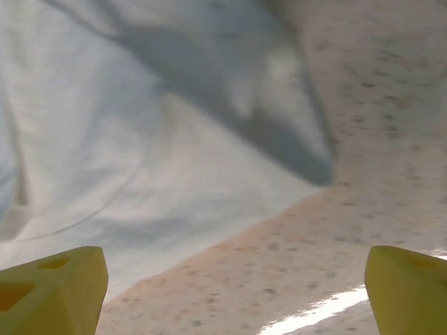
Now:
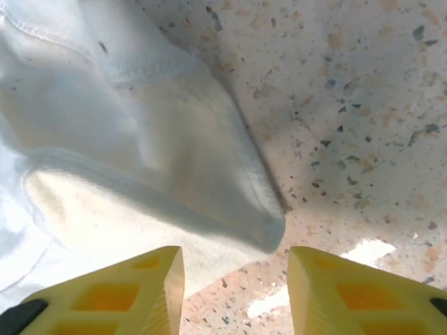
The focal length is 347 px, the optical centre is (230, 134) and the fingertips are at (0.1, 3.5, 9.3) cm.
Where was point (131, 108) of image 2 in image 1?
[231, 55]
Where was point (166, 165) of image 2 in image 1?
[247, 105]
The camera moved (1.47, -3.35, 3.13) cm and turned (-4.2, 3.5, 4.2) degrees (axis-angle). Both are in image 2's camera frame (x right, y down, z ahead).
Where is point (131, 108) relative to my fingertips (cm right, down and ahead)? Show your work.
Same point in image 1: (231, 55)
Lens distortion: small
With the camera's turn undone = (231, 55) rotated by (4.2, -3.5, -4.2) degrees = (203, 28)
Parallax in y = 28 - 108 = -80 px
Pixels from centre = 28 - 134 = -106 px
Depth = (focal length · move down - pixels from centre · move ahead) / parallax = (347 · (-3.35) - (-106) · 3.13) / (-80) = (-1162.45 - (-331.78)) / (-80) = -830.67 / (-80) = 10.4 cm
Right of the camera = (x - centre x) · depth / focal length = (131 - 230) · 10.4 / 347 = -3.0 cm
Down from the camera = (y - centre y) · depth / focal length = (108 - 134) · 10.4 / 347 = -0.8 cm
Offset = (right, down, depth) - fingertips = (-3.0, -0.8, 10.4) - (0.1, 3.5, 9.3) = (-3.1, -4.3, 1.1) cm
Would closing now pinch that exact spot? no
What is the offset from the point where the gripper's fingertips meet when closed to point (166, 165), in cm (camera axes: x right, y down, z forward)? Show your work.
Same point in image 1: (247, 105)
Lens distortion: small
With the camera's turn undone = (247, 105) rotated by (4.2, -3.5, -4.2) degrees = (223, 79)
Parallax in y = 79 - 165 = -86 px
Pixels from centre = 79 - 134 = -55 px
Depth = (focal length · move down - pixels from centre · move ahead) / parallax = (347 · (-3.35) - (-55) · 3.13) / (-86) = (-1162.45 - (-172.15)) / (-86) = -990.3 / (-86) = 11.5 cm
Right of the camera = (x - centre x) · depth / focal length = (166 - 230) · 11.5 / 347 = -2.1 cm
Down from the camera = (y - centre y) · depth / focal length = (165 - 134) · 11.5 / 347 = 1.0 cm
Offset = (right, down, depth) - fingertips = (-2.1, 1.0, 11.5) - (0.1, 3.5, 9.3) = (-2.2, -2.5, 2.2) cm
Would closing now pinch that exact spot? no
